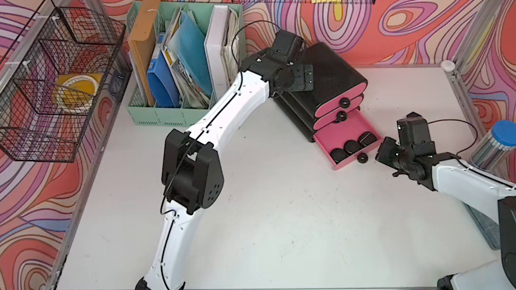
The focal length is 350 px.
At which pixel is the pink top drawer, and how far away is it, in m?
(344, 101), 0.929 m
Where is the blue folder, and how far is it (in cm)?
(164, 86), 94.9 cm
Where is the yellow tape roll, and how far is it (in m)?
(75, 92), 0.711 m
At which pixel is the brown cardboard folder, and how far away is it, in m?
(142, 44), 0.823 m
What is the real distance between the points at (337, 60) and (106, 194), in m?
0.74
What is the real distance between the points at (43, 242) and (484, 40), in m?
1.37
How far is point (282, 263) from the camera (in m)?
0.83
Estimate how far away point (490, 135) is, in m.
0.83
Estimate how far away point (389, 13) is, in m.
1.11
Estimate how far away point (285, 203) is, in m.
0.91
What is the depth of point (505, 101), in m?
1.01
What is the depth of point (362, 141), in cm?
100.2
